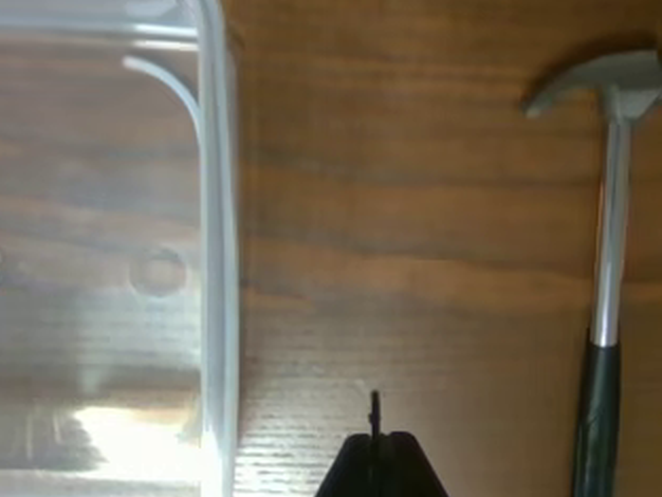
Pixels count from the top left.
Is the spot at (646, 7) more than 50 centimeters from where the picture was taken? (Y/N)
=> N
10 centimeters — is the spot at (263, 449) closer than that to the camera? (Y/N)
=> N
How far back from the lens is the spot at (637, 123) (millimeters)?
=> 229 millimeters
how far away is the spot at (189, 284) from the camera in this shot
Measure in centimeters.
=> 24.8 centimeters
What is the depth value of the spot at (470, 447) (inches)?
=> 10.2 inches
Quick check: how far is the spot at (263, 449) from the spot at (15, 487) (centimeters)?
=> 9.3 centimeters
